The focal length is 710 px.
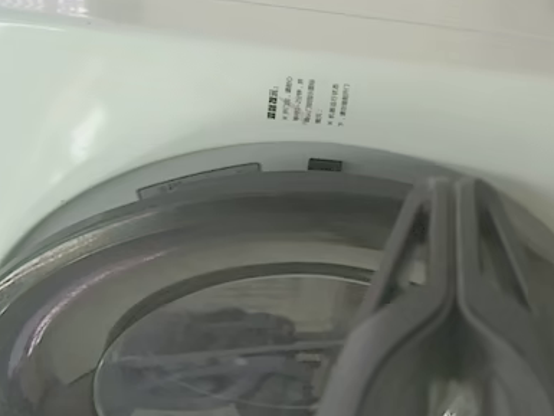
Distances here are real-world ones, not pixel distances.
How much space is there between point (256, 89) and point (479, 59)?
133mm

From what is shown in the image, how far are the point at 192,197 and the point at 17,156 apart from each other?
0.109 m

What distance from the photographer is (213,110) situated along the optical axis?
426 mm

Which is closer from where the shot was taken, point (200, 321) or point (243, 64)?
point (243, 64)

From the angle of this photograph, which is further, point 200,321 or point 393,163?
point 200,321

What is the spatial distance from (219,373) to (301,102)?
0.818 ft

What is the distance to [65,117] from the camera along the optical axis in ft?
1.427

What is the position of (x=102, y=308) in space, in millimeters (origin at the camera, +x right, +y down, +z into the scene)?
(-110, 63, 497)

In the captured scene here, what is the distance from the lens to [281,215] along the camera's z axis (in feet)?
1.372

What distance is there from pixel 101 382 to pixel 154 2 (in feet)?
0.936

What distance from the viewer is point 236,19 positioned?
1.366 feet

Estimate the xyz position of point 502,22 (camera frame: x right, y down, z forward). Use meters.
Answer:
(0.149, -0.125, 0.452)

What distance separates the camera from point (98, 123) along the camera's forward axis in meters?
0.437

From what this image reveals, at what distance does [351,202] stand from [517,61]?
13.3 centimetres

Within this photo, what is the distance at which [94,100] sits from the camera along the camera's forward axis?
1.400 ft

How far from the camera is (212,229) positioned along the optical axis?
1.404 feet

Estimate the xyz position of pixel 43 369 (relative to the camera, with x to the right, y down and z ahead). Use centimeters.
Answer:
(-15.2, 10.6, 52.5)

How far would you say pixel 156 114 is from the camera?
43.1cm

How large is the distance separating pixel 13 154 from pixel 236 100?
0.135m

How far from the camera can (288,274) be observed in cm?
47.8
